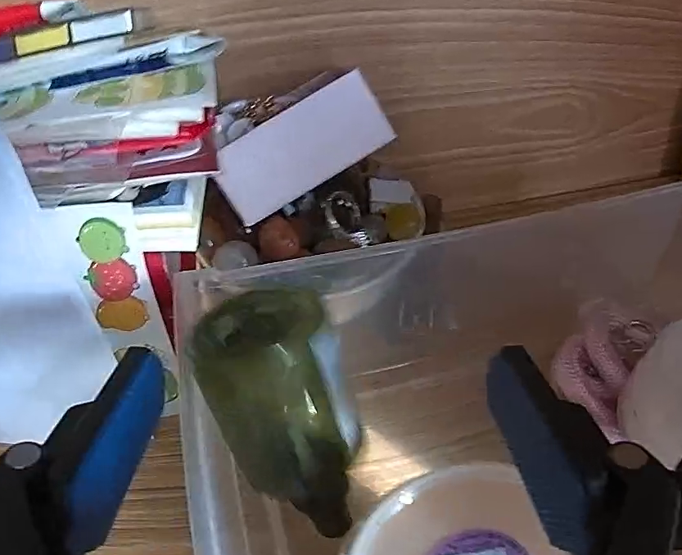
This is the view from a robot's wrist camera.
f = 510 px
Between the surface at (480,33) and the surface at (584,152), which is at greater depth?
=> The surface at (584,152)
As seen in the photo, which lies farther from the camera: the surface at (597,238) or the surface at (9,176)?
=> The surface at (597,238)
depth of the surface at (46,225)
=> 12.6 cm
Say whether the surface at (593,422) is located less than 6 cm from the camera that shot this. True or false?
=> False
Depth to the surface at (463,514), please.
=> 11.6 cm
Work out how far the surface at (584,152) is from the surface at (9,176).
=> 34.1 cm
